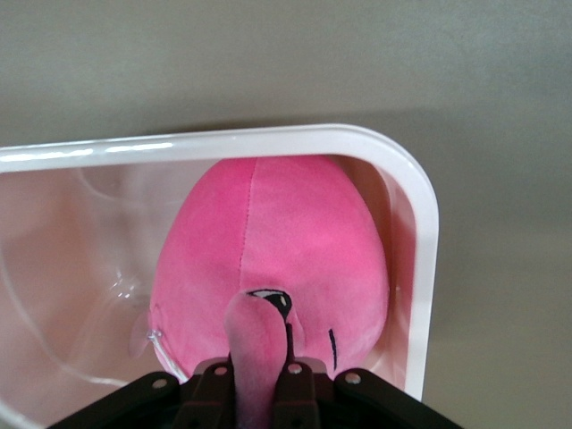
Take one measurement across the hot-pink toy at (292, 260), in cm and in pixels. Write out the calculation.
Actual size: about 13.9 cm
Edge pixels: (157, 353), (367, 209)
Apparent size = sqrt((367 - 157)^2 + (353 - 209)^2) = 255 px
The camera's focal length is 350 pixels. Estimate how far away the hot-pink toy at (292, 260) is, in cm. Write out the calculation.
Distance from the camera = focal length * actual size / apparent size = 350 * 13.9 / 255 = 19.1 cm
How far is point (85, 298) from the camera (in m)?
0.356
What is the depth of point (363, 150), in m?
0.167
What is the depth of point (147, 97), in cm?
30.9
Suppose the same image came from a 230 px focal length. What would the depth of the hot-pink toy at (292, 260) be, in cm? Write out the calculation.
Distance from the camera = focal length * actual size / apparent size = 230 * 13.9 / 255 = 12.5 cm
